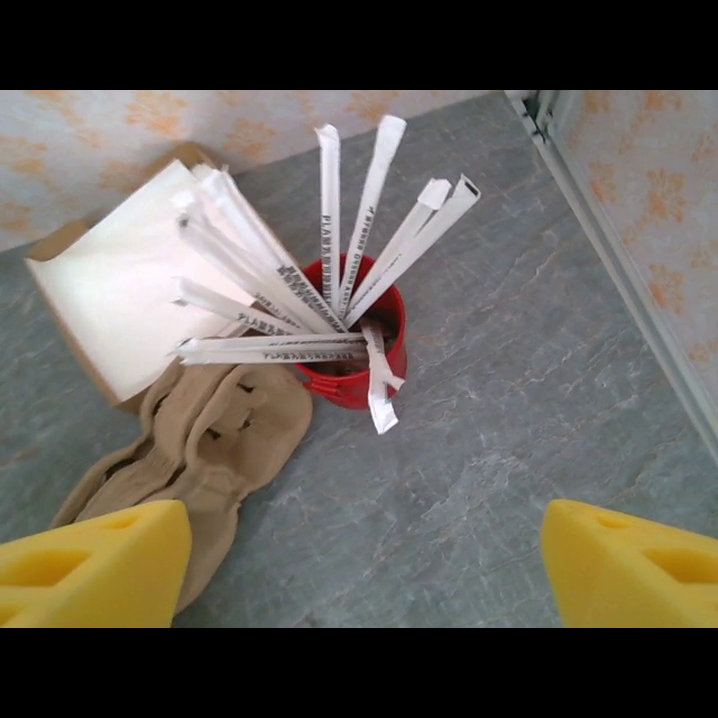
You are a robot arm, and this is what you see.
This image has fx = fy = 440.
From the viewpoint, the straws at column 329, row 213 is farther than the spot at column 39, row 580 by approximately 23.1 cm.
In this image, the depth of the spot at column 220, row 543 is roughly 35.3 cm.
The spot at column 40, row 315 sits 47.9 cm from the camera.
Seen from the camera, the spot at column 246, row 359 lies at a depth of 26.7 cm.
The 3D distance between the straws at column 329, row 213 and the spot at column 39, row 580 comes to 26.8 cm.
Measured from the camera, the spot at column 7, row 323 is 48.1 cm away.
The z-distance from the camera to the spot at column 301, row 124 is 48.3 cm.
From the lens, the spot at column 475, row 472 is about 37.9 cm away.
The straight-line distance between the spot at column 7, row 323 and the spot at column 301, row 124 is 39.4 cm.
